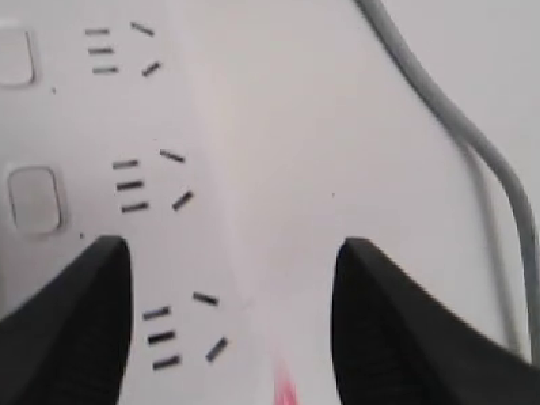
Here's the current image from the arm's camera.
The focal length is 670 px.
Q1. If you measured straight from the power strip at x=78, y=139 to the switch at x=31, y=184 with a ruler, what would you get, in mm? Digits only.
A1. 18

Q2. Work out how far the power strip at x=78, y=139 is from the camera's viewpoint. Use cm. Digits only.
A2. 18.6

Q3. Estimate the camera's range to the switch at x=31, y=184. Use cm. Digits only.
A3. 17.7

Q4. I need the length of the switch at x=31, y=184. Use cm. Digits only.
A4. 1.8

